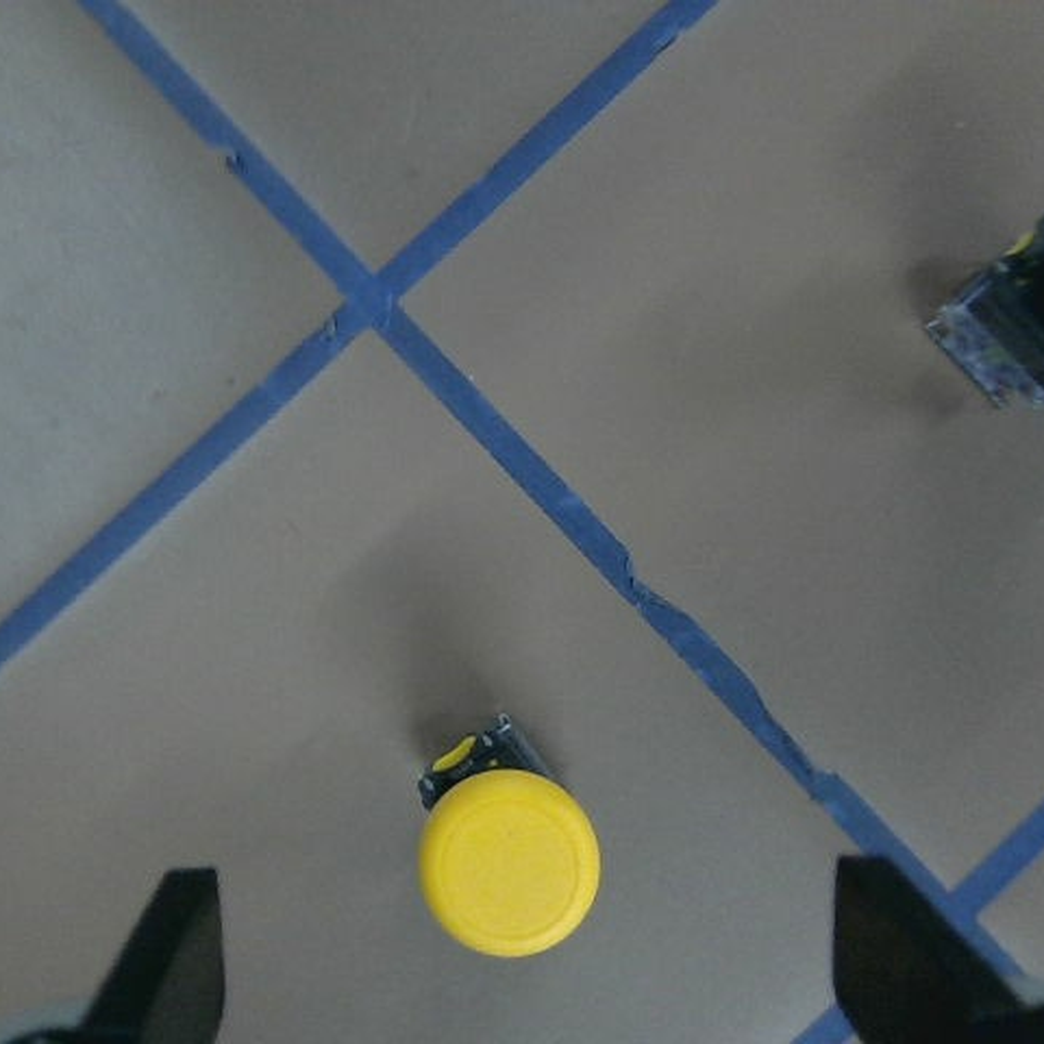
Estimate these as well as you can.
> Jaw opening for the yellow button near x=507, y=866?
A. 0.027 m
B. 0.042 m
B
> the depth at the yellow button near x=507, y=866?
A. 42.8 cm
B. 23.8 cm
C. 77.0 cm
B
